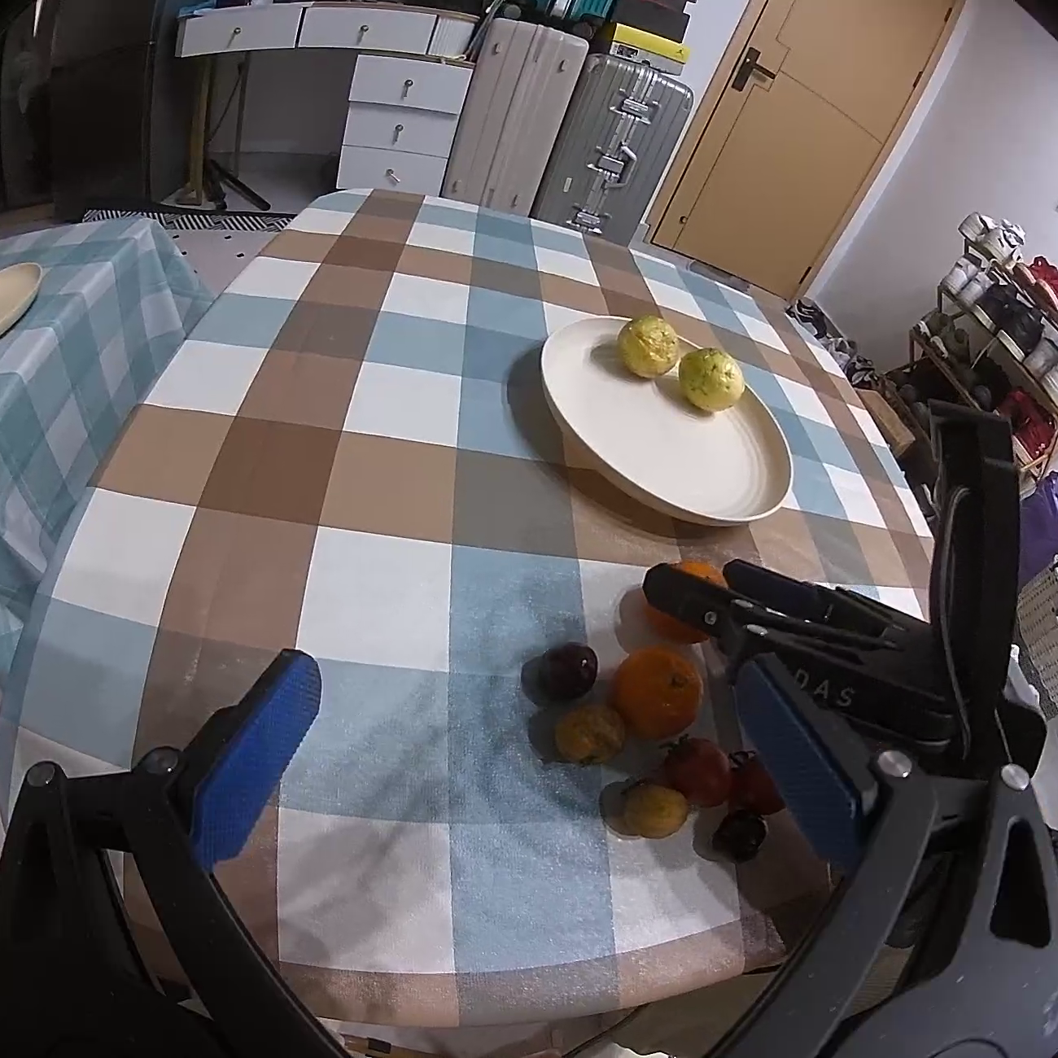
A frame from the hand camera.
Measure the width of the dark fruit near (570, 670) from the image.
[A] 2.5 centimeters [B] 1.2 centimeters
A

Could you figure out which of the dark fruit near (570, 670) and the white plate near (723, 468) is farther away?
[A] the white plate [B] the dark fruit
A

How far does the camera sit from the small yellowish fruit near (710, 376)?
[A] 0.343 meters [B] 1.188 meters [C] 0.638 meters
A

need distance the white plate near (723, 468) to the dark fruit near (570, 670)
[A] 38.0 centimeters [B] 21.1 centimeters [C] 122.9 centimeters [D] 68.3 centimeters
B

